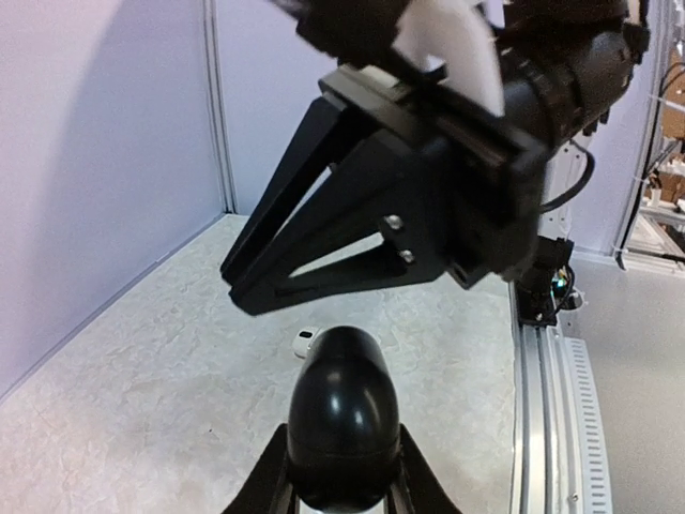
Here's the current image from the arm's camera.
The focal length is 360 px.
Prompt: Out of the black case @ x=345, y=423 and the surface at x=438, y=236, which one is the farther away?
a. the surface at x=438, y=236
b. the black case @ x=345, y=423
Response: a. the surface at x=438, y=236

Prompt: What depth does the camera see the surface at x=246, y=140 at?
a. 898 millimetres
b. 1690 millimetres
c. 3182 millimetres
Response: a. 898 millimetres

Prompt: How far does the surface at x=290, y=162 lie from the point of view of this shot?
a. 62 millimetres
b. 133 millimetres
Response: b. 133 millimetres

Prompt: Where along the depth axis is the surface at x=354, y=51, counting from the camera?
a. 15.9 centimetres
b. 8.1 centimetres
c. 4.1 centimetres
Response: b. 8.1 centimetres

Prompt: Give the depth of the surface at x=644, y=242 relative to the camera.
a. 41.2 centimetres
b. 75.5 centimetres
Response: b. 75.5 centimetres

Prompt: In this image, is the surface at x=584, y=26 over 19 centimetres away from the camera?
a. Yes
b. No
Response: b. No

